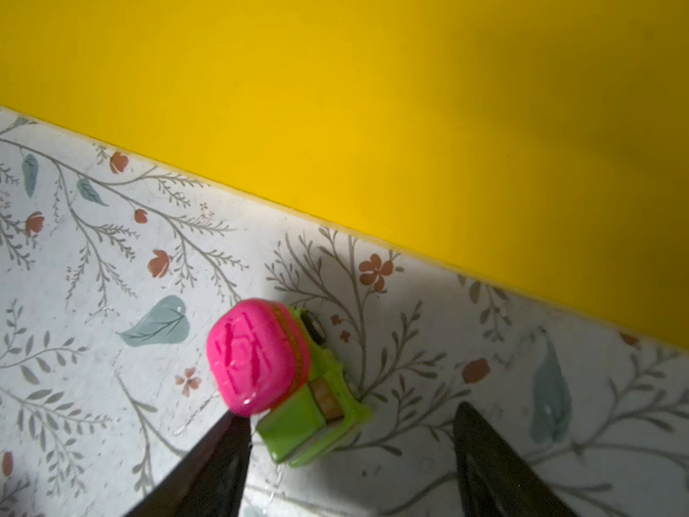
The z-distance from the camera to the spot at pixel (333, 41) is 0.115 m.
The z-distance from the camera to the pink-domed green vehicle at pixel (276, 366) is 0.082 m.
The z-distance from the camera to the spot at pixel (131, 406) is 0.125 m.
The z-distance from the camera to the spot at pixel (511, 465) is 0.069 m.
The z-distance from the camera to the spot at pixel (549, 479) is 0.092 m.
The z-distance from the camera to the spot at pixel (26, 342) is 0.141 m.
